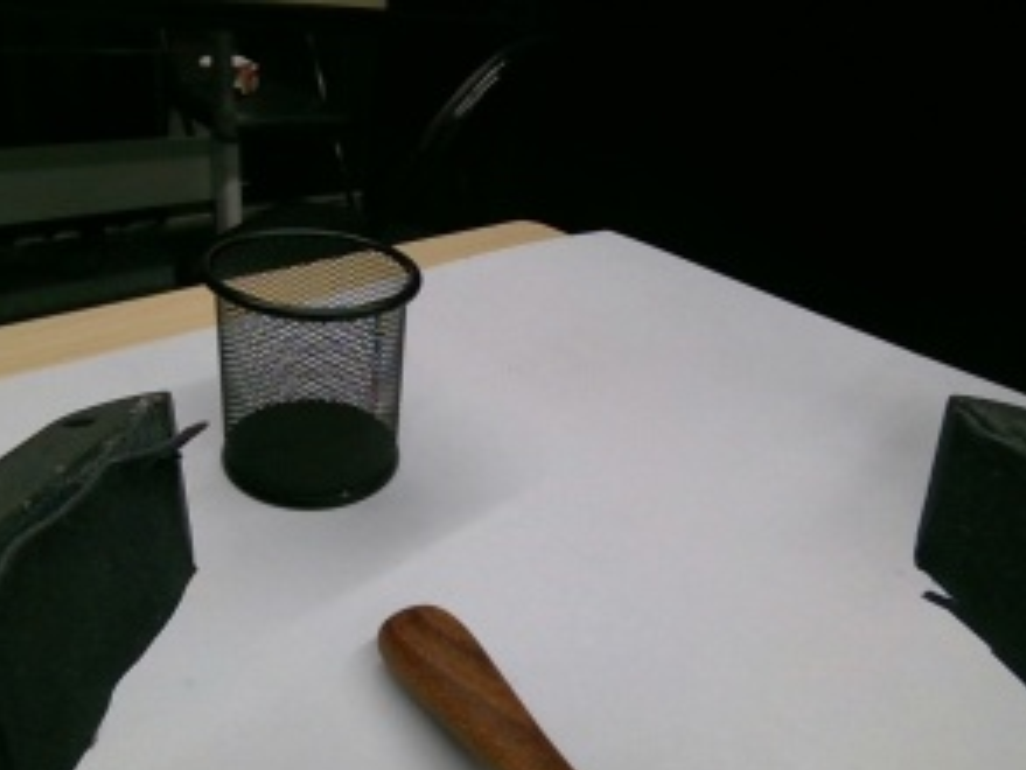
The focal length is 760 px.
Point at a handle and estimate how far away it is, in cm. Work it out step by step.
Location: (435, 656)
Opposite edges: (469, 748), (516, 701)
Apparent size = √((516 - 469)² + (748 - 701)²) = 66 px
Physical size ≈ 2.0 cm
Distance = focal length × physical size / apparent size = 760 × 2.0 / 66 = 23.0 cm
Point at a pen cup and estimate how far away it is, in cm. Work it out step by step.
Location: (316, 288)
Opposite edges: (311, 229), (311, 505)
Apparent size = 505 - 229 = 276 px
Physical size ≈ 12.6 cm
Distance = focal length × physical size / apparent size = 760 × 12.6 / 276 = 34.7 cm
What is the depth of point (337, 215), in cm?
126.0
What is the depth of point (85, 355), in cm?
45.2
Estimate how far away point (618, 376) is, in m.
0.485
